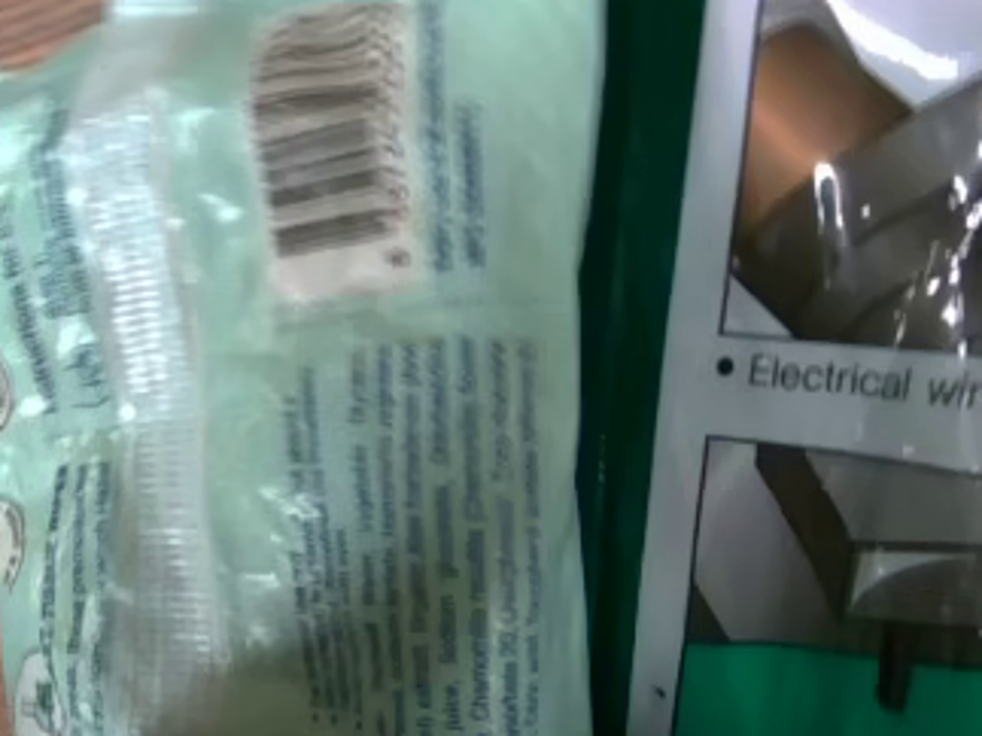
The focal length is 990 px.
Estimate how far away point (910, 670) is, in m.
0.080
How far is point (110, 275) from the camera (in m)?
0.096
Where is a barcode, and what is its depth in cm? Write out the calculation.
Pixel: (326, 101)
Endpoints: (327, 11), (335, 290)
Size in the image = √((335 − 327)² + (290 − 11)²) = 279 px
True size ≈ 2.5 cm
Depth = focal length × true size / size in the image = 990 × 2.5 / 279 = 8.9 cm
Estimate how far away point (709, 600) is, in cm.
8.9
